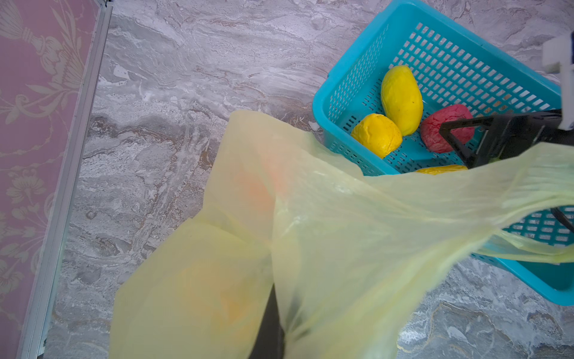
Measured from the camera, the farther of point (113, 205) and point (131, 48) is point (131, 48).
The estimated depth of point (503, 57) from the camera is 28.7 cm.
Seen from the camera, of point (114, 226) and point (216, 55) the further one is point (216, 55).
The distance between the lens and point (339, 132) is 24.1 cm.
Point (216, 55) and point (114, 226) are 32.1 cm apart.
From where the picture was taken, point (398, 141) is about 29.9 cm away.
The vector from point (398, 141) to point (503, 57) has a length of 18.2 cm.
